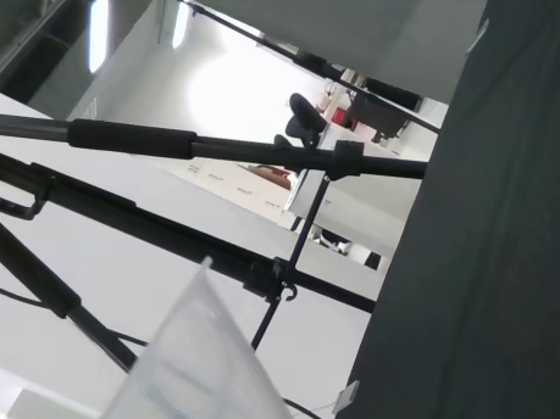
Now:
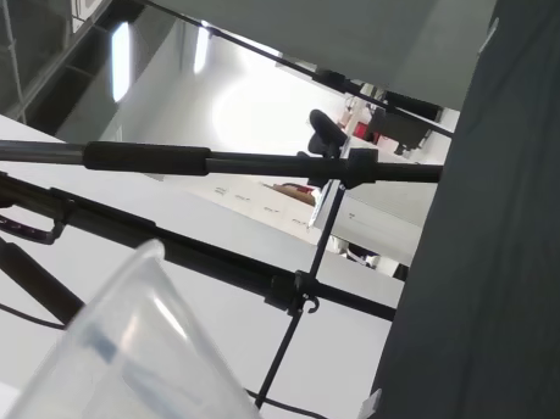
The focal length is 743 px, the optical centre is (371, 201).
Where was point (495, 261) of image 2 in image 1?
[480, 263]
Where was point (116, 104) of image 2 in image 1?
[92, 75]
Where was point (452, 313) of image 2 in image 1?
[434, 311]
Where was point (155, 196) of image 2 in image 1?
[134, 174]
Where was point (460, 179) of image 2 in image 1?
[446, 177]
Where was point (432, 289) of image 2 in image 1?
[414, 285]
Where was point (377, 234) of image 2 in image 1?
[352, 222]
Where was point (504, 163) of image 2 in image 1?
[491, 167]
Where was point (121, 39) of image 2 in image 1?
[100, 9]
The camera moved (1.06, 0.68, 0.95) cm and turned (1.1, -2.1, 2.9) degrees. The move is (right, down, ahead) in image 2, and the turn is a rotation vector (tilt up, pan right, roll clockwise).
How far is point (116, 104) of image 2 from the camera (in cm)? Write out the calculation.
Same point in image 1: (92, 75)
Lens distortion: small
Without the rotation = (92, 75) rotated by (-1.1, 2.1, -2.9) degrees = (118, 105)
Parallax in x = 118 - 116 = 2 px, too small to triangulate
Depth: about 617.5 cm
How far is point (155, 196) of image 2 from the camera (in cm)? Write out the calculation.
Same point in image 1: (134, 174)
Lens distortion: small
Without the rotation = (134, 174) rotated by (-1.1, 2.1, -2.9) degrees = (163, 200)
Parallax in x = 163 - 155 = 8 px, too small to triangulate
Depth: about 234.4 cm
